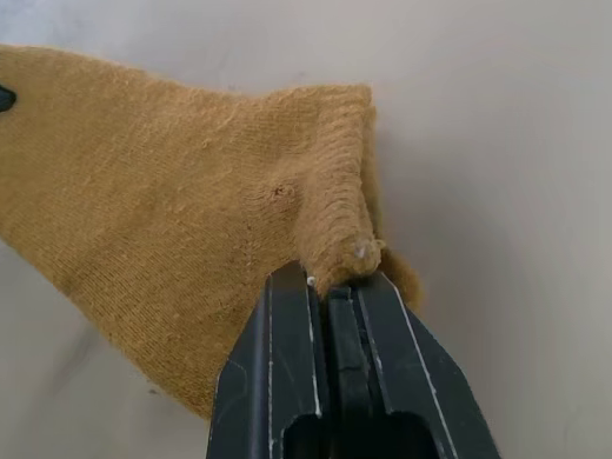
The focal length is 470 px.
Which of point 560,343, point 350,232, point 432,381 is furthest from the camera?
point 560,343

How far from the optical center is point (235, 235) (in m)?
0.113

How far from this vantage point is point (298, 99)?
125mm

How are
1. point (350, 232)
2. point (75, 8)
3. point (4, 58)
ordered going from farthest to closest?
point (75, 8)
point (4, 58)
point (350, 232)

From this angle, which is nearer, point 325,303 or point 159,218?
point 325,303

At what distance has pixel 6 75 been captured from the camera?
149 millimetres

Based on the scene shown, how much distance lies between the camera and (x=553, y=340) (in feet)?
0.374

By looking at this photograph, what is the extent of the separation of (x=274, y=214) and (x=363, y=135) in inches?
1.14

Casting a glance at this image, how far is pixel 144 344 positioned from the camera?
108 millimetres

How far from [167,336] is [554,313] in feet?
0.307

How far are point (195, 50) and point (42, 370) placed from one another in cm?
13.0

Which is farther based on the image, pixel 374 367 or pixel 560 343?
pixel 560 343

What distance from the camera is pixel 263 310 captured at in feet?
0.237

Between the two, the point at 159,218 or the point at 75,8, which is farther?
the point at 75,8

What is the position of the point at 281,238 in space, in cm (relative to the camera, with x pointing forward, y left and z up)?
(10.8, 0.6, -0.2)

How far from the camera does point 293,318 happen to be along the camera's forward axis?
0.230 feet

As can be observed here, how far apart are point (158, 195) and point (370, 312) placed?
7.8cm

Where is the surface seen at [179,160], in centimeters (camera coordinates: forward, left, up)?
(13.0, 3.6, 2.0)

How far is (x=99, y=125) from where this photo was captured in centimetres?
14.5

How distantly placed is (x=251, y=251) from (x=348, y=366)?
0.171ft

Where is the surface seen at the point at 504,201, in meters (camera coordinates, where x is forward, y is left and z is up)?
(0.131, -0.054, 0.008)

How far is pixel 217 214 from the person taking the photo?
0.118 m

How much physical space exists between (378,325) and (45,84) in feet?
0.457
